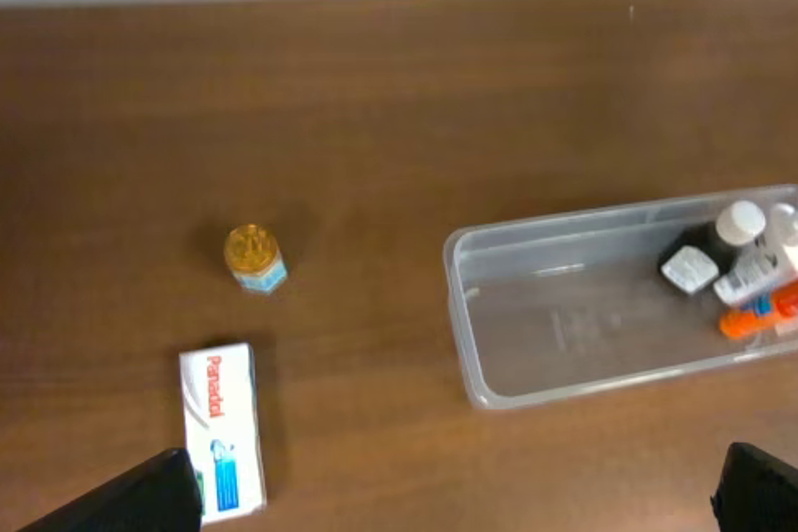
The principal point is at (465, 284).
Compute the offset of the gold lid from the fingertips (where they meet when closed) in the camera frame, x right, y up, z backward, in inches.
(-6.5, 2.4, -12.7)
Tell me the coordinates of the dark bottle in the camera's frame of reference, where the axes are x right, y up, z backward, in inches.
(7.8, 0.9, -17.8)
